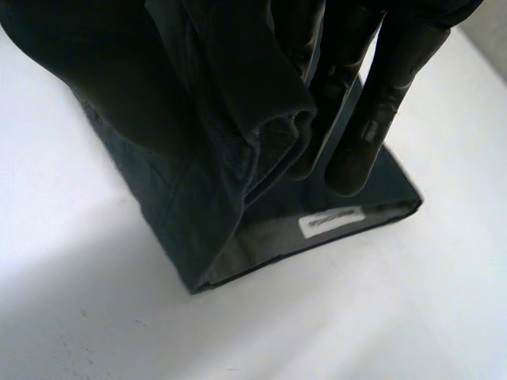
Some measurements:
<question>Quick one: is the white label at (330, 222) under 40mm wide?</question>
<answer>Yes</answer>
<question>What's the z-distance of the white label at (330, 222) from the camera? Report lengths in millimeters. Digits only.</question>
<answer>268</answer>
